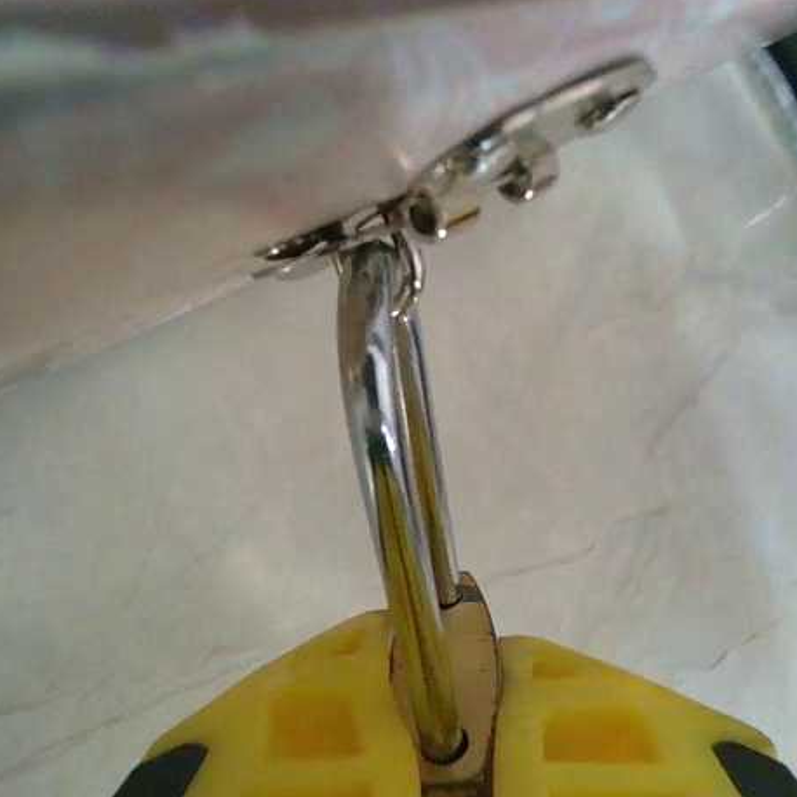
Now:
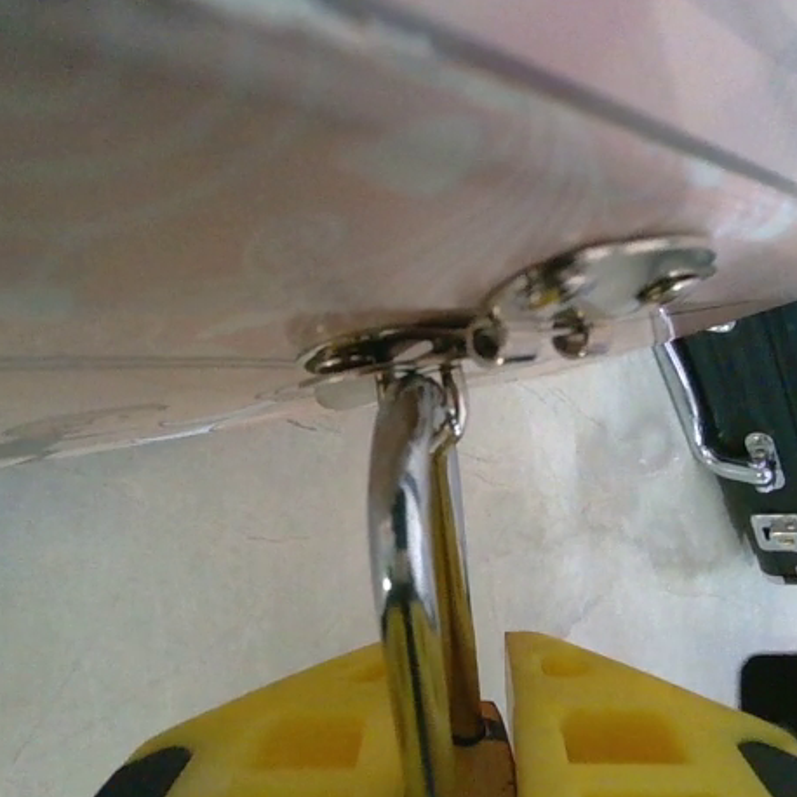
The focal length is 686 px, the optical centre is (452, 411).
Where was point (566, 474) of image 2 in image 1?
[662, 221]
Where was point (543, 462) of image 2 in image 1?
[633, 210]
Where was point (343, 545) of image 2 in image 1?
[427, 332]
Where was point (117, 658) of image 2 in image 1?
[209, 485]
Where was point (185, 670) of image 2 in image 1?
[288, 488]
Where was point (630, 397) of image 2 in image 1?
[719, 123]
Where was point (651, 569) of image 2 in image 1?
[778, 316]
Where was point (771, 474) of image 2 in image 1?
out of view
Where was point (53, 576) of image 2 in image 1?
[108, 409]
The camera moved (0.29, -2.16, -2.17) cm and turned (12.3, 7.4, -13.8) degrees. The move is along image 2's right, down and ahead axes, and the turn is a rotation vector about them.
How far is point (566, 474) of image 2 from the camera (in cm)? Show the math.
In image 1: (662, 221)
Lens distortion: small
Without the rotation = (662, 221) rotated by (-12.3, -7.4, 13.8) degrees = (584, 417)
Disparity in y = 417 - 474 = -57 px
Pixels from centre = 417 - 411 = 6 px
Depth = (focal length * move down - pixels from centre * move ahead) / disparity = (686 * (-2.16) - 6 * (-2.17)) / (-57) = (-1481.76 - (-13.02)) / (-57) = -1468.74 / (-57) = 25.8 cm
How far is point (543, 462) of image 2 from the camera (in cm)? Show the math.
In image 1: (633, 210)
Lens distortion: small
Without the rotation = (633, 210) rotated by (-12.3, -7.4, 13.8) degrees = (560, 400)
Disparity in y = 400 - 462 = -62 px
Pixels from centre = 400 - 411 = -11 px
Depth = (focal length * move down - pixels from centre * move ahead) / disparity = (686 * (-2.16) - (-11) * (-2.17)) / (-62) = (-1481.76 - 23.87) / (-62) = -1505.63 / (-62) = 24.3 cm
